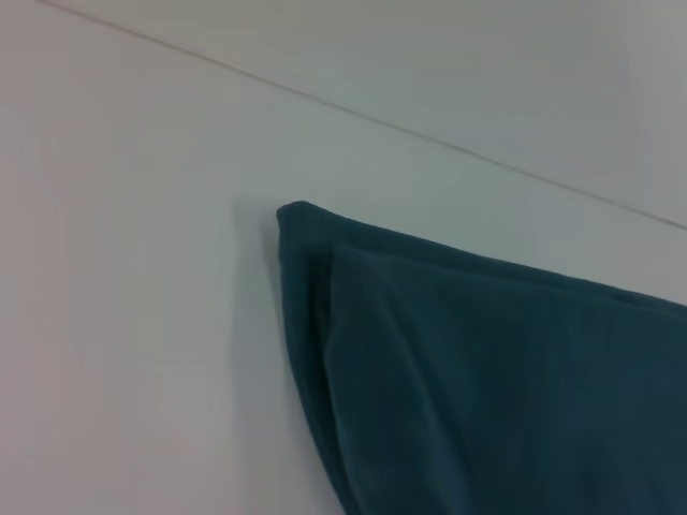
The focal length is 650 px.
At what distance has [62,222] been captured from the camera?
21.8 cm

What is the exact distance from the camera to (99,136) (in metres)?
0.25

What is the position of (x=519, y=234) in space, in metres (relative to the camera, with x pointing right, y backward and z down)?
(0.090, -0.323, -0.014)

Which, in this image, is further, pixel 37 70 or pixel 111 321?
pixel 37 70

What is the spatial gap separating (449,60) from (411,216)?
0.15 meters

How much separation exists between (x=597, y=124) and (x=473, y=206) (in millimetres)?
163

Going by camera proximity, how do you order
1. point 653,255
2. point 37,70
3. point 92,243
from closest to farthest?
point 92,243 < point 37,70 < point 653,255

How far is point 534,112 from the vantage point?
0.40 metres

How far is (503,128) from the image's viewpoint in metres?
0.38

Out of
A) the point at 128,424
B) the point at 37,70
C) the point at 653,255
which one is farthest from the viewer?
the point at 653,255

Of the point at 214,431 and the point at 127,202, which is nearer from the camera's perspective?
the point at 214,431

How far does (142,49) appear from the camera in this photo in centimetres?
28.6

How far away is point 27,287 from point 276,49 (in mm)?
183

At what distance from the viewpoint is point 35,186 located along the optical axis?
0.729ft

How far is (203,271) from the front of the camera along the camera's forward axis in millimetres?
230

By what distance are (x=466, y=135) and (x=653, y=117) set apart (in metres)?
0.20

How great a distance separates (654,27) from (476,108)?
1.078 feet

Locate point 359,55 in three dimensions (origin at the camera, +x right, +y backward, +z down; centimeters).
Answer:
(1.2, -35.8, -11.3)

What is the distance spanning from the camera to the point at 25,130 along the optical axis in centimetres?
23.4

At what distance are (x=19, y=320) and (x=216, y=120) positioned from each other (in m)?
0.12

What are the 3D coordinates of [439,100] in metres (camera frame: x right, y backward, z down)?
(0.058, -0.367, -0.091)

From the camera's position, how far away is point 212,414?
7.93 inches
